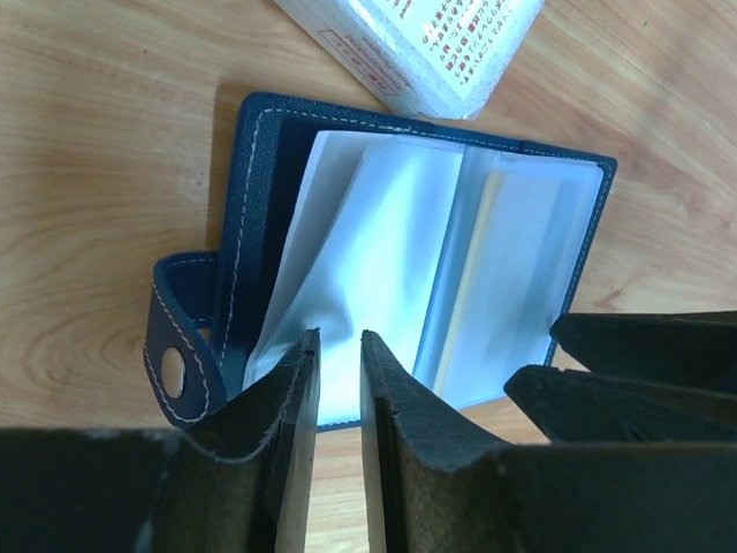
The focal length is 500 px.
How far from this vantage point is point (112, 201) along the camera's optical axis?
0.11 meters

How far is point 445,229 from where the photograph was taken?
154 millimetres

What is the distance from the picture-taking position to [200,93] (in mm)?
112

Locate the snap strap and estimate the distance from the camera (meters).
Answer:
[173, 366], 0.111 meters

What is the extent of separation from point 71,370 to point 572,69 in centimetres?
18.5

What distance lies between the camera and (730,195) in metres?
0.29

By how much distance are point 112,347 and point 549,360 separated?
172 millimetres

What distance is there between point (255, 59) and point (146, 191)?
0.132ft

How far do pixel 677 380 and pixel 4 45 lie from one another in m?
0.22

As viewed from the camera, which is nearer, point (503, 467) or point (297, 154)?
point (503, 467)

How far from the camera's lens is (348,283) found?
14.0 cm

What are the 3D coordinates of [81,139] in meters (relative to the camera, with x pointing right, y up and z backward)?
(-0.061, 0.029, -0.102)

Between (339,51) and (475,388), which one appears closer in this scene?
(339,51)

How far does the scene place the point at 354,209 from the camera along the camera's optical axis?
5.20 inches

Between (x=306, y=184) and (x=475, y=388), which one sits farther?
(x=475, y=388)

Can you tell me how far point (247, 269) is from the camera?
12.5 cm

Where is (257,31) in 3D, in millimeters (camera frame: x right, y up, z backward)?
(-26, 57, -115)

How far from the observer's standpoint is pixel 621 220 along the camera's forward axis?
9.19 inches

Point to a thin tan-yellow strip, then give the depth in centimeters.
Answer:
(469, 275), 16.6 centimeters
